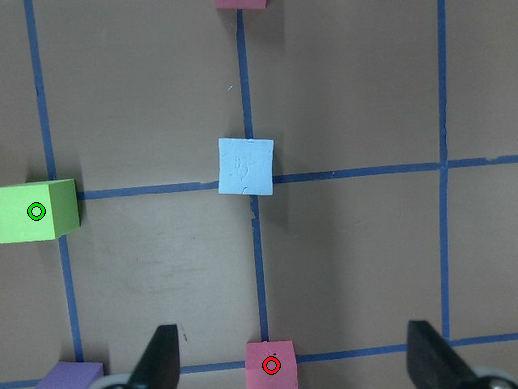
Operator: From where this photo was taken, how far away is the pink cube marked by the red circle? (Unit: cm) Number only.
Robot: 44.2
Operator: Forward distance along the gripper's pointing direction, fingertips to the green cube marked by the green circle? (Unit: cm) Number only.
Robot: 24.4
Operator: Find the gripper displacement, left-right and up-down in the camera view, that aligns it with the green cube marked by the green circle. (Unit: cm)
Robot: left: 25.6 / up: 1.4
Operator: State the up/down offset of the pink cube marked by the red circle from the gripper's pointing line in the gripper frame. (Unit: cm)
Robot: down: 17.4
